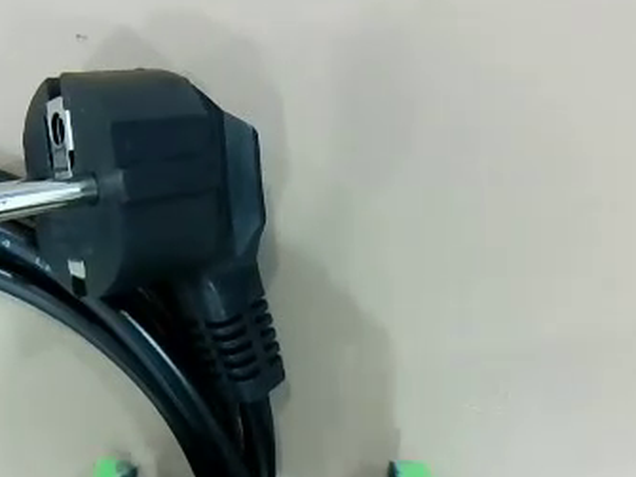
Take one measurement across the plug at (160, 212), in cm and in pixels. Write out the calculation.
True span ≈ 3.5 cm
Endpoints: (108, 295), (224, 112)
Span in the image = sqrt((224 - 108)^2 + (295 - 112)^2) = 217 px
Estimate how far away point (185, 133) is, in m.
0.10
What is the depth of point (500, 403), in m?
0.15
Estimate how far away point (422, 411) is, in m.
0.15
